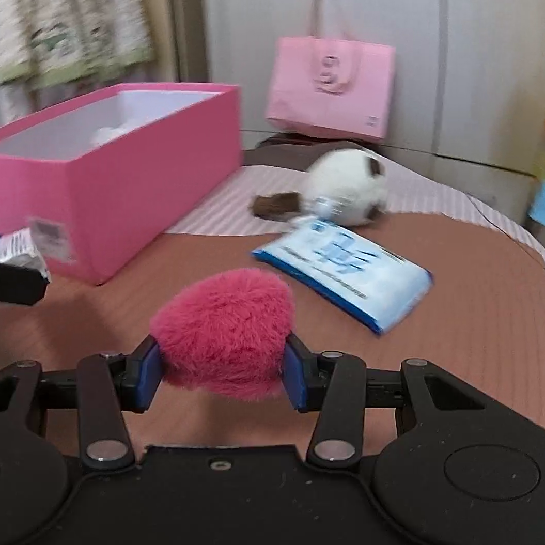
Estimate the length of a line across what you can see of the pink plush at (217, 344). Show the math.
Physical size ≈ 4.3 cm
Edges: (210, 390), (230, 271)
Apparent size = sqrt((230 - 210)^2 + (390 - 271)^2) = 121 px
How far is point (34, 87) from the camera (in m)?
1.003
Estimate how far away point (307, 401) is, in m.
0.095
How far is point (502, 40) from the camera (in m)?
0.699
